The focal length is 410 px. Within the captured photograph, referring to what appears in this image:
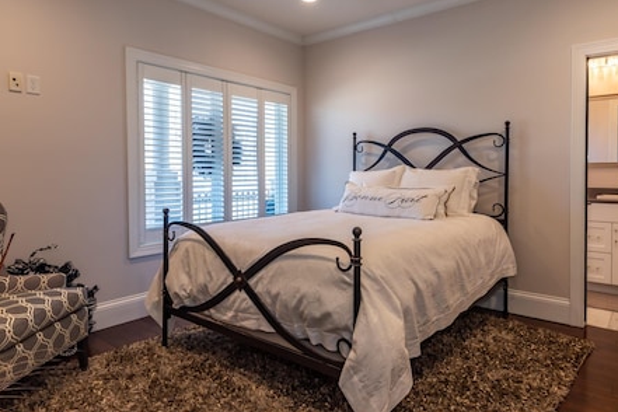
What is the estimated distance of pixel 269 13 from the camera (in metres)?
3.97

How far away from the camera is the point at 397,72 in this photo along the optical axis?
3925 millimetres

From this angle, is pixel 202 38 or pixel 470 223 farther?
pixel 202 38

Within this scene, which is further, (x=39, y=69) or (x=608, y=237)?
(x=608, y=237)

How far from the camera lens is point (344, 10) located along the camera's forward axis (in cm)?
384

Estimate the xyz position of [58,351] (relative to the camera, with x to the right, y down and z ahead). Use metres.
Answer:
(-1.31, 0.75, 2.27)

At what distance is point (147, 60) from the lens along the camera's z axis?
336cm

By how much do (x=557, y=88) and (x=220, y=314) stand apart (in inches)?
116

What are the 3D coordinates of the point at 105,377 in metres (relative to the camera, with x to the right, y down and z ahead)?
(-1.13, 0.96, 2.42)

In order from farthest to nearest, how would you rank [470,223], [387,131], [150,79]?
[387,131], [150,79], [470,223]

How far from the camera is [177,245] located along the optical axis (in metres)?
2.74

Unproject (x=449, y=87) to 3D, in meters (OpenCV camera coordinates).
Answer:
(1.29, -1.09, 3.59)

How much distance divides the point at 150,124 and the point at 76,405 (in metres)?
2.12

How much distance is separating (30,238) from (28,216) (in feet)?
0.50

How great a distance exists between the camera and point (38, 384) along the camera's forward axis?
236 centimetres

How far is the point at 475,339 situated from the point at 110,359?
2.39 metres

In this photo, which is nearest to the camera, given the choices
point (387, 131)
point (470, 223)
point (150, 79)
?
point (470, 223)

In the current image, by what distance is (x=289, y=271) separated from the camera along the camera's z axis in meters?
2.07

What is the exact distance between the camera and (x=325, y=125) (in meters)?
4.59

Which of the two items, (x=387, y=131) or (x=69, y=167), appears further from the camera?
(x=387, y=131)

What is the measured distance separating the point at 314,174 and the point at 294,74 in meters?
1.18

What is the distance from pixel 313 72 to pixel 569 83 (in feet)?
8.79

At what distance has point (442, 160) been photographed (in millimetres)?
3636
